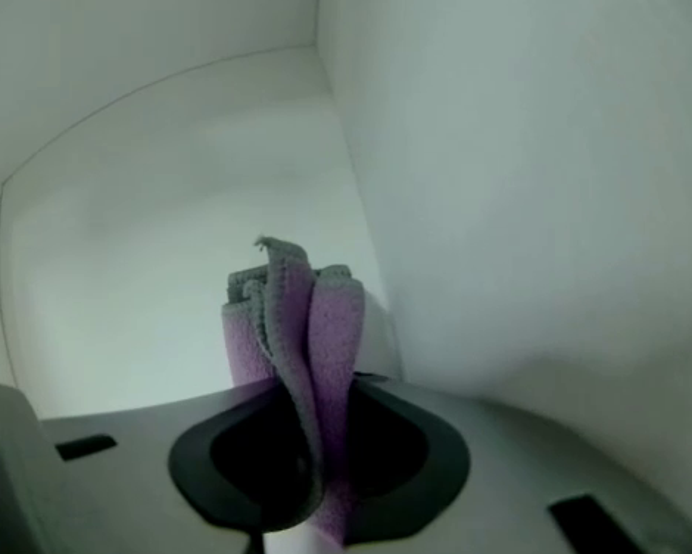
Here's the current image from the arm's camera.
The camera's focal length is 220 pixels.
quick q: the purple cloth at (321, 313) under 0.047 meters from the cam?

no

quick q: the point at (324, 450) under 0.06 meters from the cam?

no

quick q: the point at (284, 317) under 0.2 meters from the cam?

yes

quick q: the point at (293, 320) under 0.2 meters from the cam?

yes

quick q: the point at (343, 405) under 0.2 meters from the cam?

yes

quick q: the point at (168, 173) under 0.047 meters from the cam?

no

